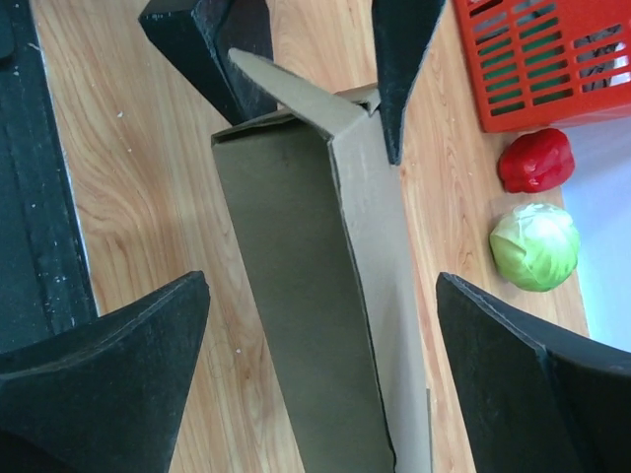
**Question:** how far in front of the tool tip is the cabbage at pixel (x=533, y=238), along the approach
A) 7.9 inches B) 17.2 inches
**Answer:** A

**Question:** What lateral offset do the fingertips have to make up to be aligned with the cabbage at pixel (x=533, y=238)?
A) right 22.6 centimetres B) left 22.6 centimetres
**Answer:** A

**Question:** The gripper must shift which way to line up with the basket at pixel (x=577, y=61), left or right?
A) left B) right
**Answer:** B

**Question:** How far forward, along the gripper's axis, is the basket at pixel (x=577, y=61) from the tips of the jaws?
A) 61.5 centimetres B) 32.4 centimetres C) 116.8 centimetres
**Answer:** B

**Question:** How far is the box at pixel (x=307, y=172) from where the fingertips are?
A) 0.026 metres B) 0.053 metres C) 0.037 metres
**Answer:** B

